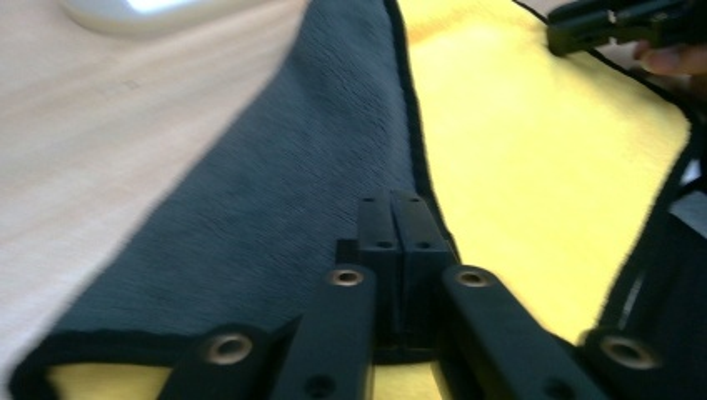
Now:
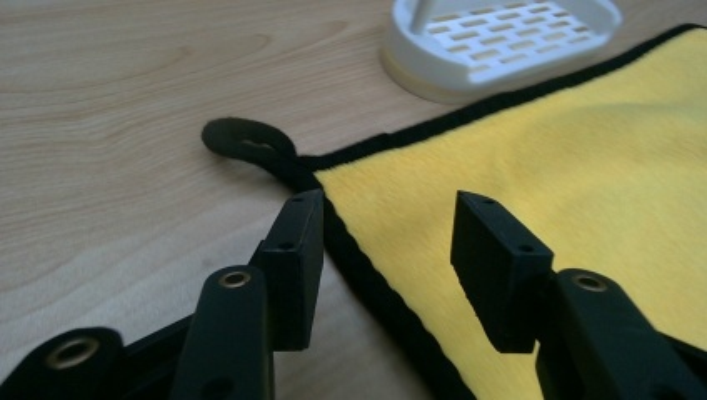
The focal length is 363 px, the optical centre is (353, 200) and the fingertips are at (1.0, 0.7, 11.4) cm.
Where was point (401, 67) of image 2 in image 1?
[73, 8]
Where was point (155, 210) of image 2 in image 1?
out of view
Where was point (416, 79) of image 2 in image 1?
[86, 15]
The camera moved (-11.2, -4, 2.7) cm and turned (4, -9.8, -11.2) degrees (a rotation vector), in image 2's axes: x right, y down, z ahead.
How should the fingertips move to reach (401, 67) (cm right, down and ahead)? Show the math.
In image 1: (73, 8)
Lens distortion: small
With the camera's turn undone = (73, 8) rotated by (-4, 9.8, 11.2) degrees = (202, 17)
Parallax in x = 202 − 401 = -199 px
Pixels from centre = 202 − 353 = -151 px
Depth = (focal length × move right − pixels from centre × move ahead) ÷ parallax = (363 × (-11.2) − (-151) × 2.7) ÷ (-199) = (-4065.6 − (-407.7)) ÷ (-199) = -3657.9 ÷ (-199) = 18.4 cm
Right of the camera = (x − centre x) × depth ÷ focal length = (401 − 353) × 18.4 ÷ 363 = 2.4 cm
Down from the camera = (y − centre y) × depth ÷ focal length = (67 − 200) × 18.4 ÷ 363 = -6.7 cm
Offset = (right, down, depth) − fingertips = (2.4, -6.7, 18.4) − (1.0, 0.7, 11.4) = (1.4, -7.4, 7.0) cm
Between the fingers? no
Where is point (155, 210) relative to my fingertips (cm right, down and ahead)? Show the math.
In image 1: out of view, so can't triangulate
Depth by eye ≈ 12.9 cm
Right of the camera = (x − centre x) × depth ÷ focal length = (155 − 353) × 12.9 ÷ 363 = -7.0 cm
Down from the camera = (y − centre y) × depth ÷ focal length = (210 − 200) × 12.9 ÷ 363 = 0.4 cm
Offset = (right, down, depth) − fingertips = (-7.0, 0.4, 12.9) − (1.0, 0.7, 11.4) = (-8.0, -0.3, 1.5) cm
Between the fingers? no
